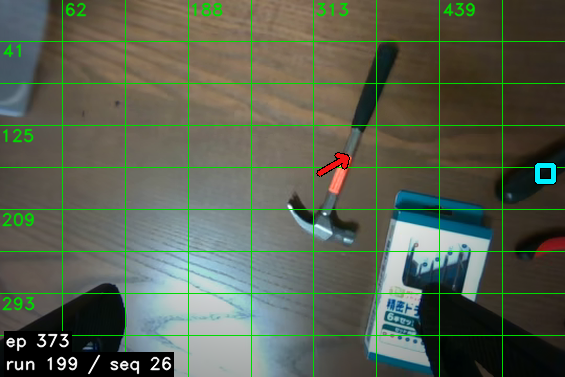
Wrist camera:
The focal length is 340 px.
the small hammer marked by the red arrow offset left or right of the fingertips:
7 centimetres to the right
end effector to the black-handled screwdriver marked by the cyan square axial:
19 centimetres
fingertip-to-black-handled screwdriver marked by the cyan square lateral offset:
23 centimetres to the right
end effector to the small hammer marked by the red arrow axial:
21 centimetres
